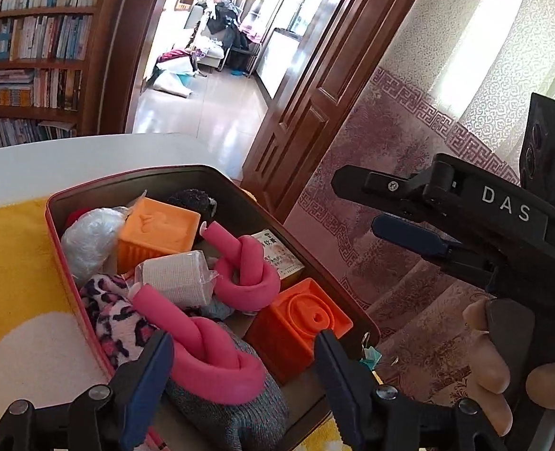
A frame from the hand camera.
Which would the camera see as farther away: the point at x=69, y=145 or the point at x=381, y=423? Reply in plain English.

Ranking the point at x=69, y=145 and the point at x=381, y=423 by depth, the farther comes out as the point at x=69, y=145.

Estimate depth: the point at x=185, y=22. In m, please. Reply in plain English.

From the lens, the point at x=185, y=22 is about 3.098 metres away.

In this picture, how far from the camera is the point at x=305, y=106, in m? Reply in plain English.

The distance from the camera to the point at x=305, y=106 is 1.124 metres.

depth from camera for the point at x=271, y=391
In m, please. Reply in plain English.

From the lens, the point at x=271, y=391 is about 0.155 metres away.

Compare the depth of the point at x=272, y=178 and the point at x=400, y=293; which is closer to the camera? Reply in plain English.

Of the two, the point at x=272, y=178 and the point at x=400, y=293, the one nearest the camera is the point at x=400, y=293.

